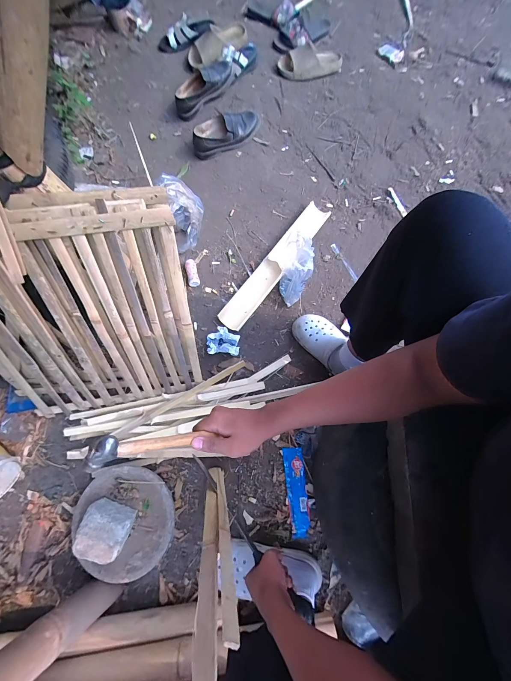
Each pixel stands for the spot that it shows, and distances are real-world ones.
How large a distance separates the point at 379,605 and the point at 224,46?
1.68 metres

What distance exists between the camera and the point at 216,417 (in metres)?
0.42

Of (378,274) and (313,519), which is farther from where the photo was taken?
(313,519)

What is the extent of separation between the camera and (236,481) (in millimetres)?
743

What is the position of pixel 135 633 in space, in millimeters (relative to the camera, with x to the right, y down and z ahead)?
(-267, 655, 600)

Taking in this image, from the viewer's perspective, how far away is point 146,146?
1002 mm

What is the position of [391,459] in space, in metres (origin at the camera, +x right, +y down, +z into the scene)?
(0.278, 0.244, 0.550)

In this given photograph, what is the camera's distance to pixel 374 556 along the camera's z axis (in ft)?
1.65

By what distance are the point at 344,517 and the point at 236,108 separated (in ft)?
4.53

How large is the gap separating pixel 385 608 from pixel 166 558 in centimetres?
52.0

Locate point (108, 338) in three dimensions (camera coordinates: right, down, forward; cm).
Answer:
(-35.1, -0.5, 64.5)

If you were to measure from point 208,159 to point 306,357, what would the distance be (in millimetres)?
826

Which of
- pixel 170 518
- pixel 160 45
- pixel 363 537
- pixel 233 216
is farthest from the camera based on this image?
pixel 160 45

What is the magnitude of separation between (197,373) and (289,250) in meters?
0.45

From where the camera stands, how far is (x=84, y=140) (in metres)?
1.03

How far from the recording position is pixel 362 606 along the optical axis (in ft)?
1.62

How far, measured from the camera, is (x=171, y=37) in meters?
1.05

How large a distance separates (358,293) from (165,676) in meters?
0.90

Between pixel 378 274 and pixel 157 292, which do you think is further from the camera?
pixel 157 292

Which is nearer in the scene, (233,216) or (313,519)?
(313,519)

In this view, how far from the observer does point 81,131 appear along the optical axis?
40.60 inches

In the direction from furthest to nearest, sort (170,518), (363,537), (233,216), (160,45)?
(160,45) > (233,216) > (170,518) > (363,537)

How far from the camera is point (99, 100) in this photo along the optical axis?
1077 mm
